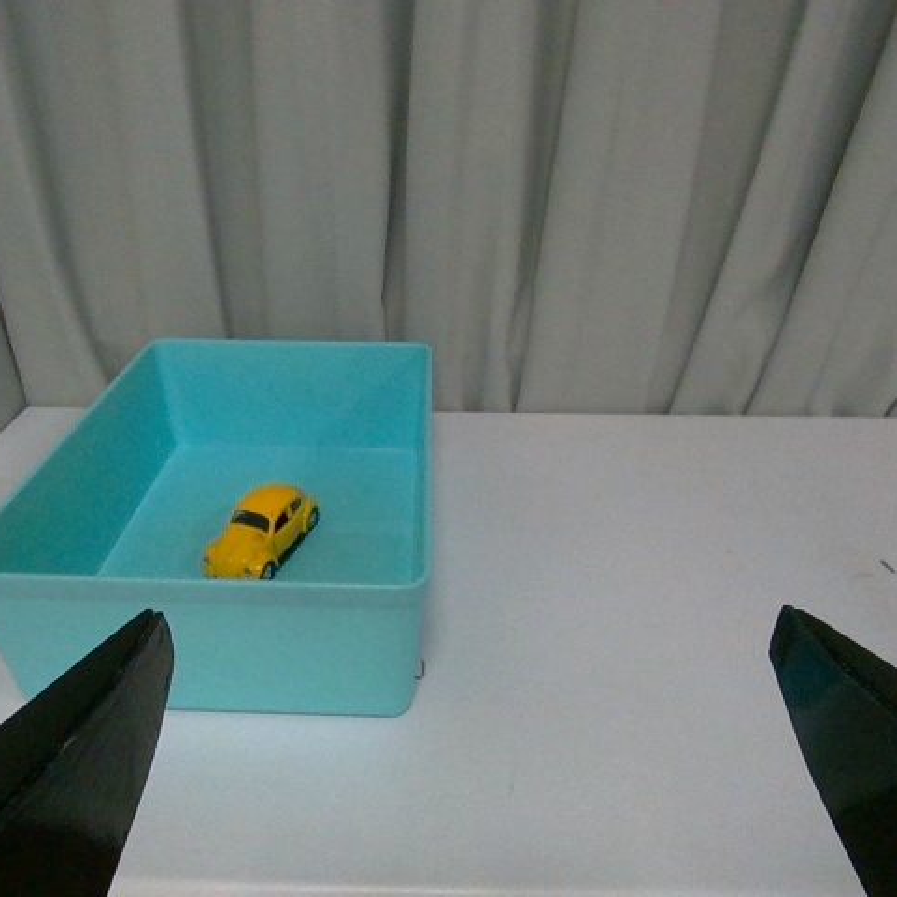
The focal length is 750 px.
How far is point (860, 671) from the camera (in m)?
0.085
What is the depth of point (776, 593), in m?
0.500
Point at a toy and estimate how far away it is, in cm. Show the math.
Position in the image: (275, 514)
Endpoints: (231, 514), (285, 558)
Apparent span = sqrt((285 - 231)^2 + (558 - 514)^2) = 70 px
Actual span: about 4.6 cm
Depth = focal length * actual span / apparent span = 750 * 4.6 / 70 = 49.3 cm
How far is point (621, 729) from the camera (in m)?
0.401
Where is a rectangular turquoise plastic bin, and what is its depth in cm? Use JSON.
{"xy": [204, 421], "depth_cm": 64.1}
